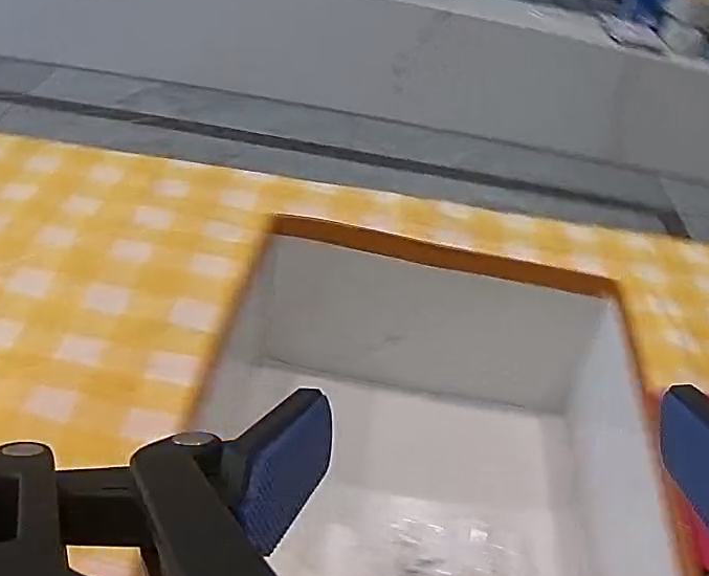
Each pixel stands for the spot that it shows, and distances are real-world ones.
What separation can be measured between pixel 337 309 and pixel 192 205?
0.726ft

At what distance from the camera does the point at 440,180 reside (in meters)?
1.573

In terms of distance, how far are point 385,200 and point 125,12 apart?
1.247m

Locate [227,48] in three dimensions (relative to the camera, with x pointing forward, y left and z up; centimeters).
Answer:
(170.2, 29.8, 53.1)

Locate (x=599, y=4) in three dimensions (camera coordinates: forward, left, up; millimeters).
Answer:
(1797, -600, 708)

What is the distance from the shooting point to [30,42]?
5.634 feet

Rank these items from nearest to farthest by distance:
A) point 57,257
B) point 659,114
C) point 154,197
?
1. point 57,257
2. point 154,197
3. point 659,114

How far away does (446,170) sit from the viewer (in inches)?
63.48

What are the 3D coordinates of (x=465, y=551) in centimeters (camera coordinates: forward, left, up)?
(40.0, -5.5, -14.2)

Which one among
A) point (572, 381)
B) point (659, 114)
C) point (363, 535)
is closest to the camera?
point (363, 535)

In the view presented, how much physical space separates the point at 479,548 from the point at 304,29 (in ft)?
4.788

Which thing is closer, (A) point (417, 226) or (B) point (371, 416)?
(B) point (371, 416)

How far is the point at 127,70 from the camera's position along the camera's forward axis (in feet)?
5.722

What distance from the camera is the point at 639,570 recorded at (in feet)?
1.050

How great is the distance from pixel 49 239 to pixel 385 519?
1.084 feet

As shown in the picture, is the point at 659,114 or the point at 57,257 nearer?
the point at 57,257

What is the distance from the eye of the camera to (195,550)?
77mm

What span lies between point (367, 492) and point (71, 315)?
0.228 meters

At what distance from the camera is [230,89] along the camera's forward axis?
1.752 m

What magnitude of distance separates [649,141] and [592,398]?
146.7 cm

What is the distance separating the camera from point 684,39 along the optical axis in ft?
5.512

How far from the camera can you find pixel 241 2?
1642mm

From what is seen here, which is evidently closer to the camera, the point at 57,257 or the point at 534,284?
the point at 534,284
